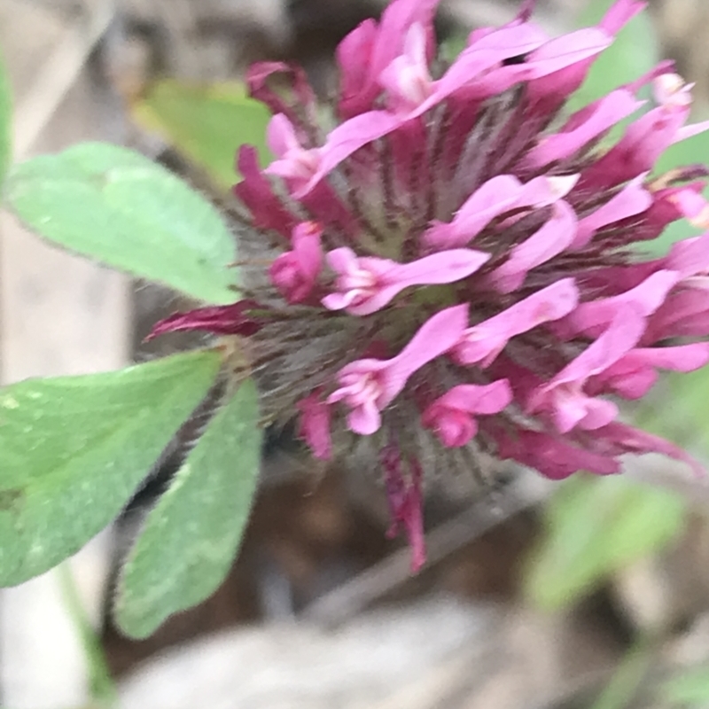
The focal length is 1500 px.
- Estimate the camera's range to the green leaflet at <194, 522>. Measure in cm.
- 7.7 centimeters
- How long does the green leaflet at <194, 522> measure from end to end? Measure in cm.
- 1.4 centimeters
